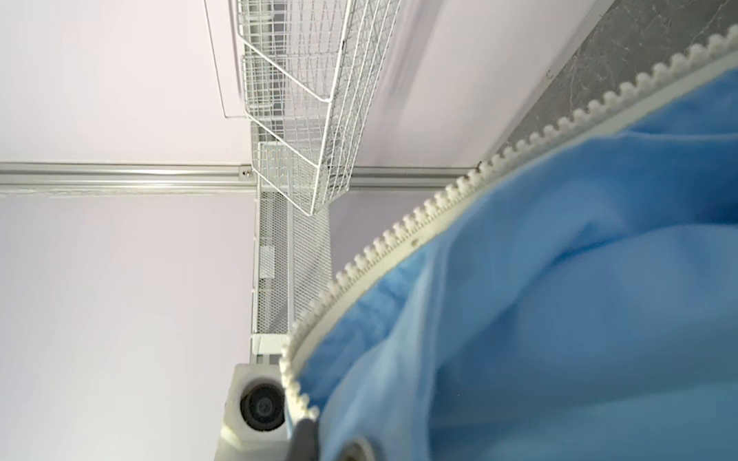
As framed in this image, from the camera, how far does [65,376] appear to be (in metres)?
0.66

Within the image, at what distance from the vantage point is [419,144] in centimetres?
78.1

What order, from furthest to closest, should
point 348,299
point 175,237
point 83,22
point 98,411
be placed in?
1. point 175,237
2. point 98,411
3. point 83,22
4. point 348,299

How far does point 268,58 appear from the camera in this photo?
1.631ft

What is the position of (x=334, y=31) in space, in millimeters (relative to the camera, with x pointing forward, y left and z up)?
(525, 42, 221)

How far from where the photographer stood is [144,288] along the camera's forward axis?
712mm

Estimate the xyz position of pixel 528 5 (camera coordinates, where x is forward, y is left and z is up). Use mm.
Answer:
(527, -181, 244)

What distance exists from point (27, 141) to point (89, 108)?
0.490ft

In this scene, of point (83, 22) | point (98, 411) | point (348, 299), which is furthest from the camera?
point (98, 411)

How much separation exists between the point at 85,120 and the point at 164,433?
431 millimetres

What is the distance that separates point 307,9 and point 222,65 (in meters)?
0.13

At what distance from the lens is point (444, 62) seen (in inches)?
23.73

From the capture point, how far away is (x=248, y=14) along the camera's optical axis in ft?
1.47

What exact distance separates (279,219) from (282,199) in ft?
0.13

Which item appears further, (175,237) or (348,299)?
(175,237)

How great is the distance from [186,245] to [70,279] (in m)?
0.18

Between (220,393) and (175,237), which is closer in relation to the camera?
(220,393)

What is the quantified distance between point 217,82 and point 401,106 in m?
0.27

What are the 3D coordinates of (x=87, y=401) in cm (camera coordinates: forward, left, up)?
(65.0, 40.2, -22.5)

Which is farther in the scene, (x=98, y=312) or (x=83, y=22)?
(x=98, y=312)

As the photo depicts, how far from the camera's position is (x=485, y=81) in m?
0.64

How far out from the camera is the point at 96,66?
53.1 centimetres

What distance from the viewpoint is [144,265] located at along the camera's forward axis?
2.373ft
